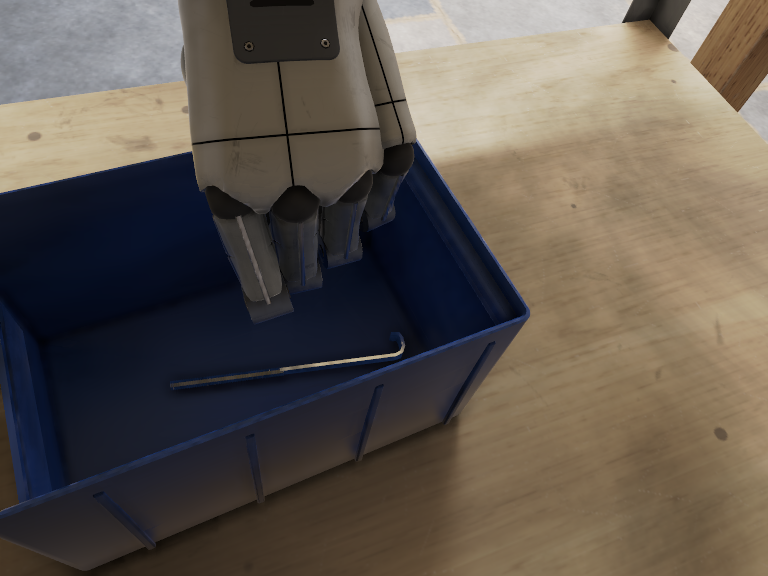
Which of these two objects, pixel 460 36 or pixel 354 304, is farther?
pixel 460 36

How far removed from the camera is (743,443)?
0.396 meters

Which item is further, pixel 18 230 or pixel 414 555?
pixel 414 555

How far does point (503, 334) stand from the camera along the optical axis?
28.1 cm

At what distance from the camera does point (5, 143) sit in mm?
457

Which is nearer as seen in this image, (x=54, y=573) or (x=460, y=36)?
(x=54, y=573)

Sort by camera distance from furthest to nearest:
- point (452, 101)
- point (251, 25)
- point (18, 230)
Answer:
point (452, 101) > point (18, 230) > point (251, 25)

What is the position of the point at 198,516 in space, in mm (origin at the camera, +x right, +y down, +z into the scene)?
(-96, 118, 313)

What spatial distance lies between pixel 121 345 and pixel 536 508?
0.887ft

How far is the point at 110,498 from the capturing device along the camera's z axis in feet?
0.772

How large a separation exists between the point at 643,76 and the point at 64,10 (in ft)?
5.100

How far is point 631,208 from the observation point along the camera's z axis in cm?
50.2

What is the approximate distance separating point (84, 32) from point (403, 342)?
1.551 metres

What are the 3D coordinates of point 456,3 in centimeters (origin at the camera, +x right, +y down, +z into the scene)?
(21.9, -85.9, 182.8)

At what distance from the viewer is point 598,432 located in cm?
38.8

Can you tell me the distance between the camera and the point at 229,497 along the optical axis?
0.309m

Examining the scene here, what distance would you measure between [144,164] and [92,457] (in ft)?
0.544

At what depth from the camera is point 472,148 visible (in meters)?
0.518

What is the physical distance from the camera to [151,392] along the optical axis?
1.187 feet

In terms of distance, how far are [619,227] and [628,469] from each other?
0.200 metres

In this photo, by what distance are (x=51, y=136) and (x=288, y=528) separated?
348mm

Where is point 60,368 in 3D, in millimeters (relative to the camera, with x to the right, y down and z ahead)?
(-194, 48, 363)

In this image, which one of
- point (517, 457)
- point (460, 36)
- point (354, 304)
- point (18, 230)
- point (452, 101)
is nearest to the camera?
point (18, 230)
